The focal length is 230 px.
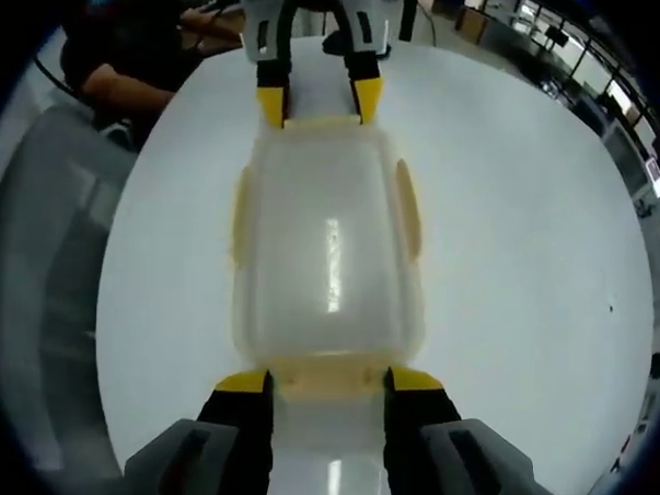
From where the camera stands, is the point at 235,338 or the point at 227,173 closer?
the point at 235,338

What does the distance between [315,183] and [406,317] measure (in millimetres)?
107

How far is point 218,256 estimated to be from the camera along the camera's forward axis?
14.5 centimetres

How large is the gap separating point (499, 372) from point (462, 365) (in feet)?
0.121

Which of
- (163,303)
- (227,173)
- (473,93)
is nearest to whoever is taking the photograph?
(163,303)

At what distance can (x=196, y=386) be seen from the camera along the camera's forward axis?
114 mm

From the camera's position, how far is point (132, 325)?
0.415 feet

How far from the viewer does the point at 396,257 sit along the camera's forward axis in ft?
0.459

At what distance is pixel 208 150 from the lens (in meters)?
0.181

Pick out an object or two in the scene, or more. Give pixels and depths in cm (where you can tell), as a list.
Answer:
- grey chair [38,275]
- container [326,253]: 14.0 cm

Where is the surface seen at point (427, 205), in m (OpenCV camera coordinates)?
(0.070, -0.031, 0.156)

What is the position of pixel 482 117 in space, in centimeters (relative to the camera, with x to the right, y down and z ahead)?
(18.2, -15.9, 20.2)

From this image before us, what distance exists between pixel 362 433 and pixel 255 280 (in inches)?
4.57

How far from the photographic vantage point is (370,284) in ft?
0.441

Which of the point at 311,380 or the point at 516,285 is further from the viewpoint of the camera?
the point at 516,285

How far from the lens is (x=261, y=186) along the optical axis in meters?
0.159

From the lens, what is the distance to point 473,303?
13.1 cm

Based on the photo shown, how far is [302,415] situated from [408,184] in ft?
0.559
